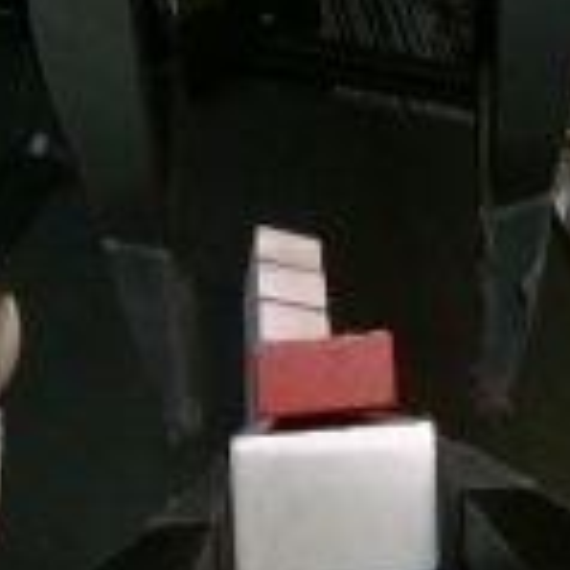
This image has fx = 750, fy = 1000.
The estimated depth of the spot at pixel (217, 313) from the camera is 461 mm.
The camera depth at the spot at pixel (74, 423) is 386 mm.
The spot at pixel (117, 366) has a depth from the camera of 415 mm.
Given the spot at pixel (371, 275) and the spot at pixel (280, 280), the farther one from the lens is the spot at pixel (371, 275).
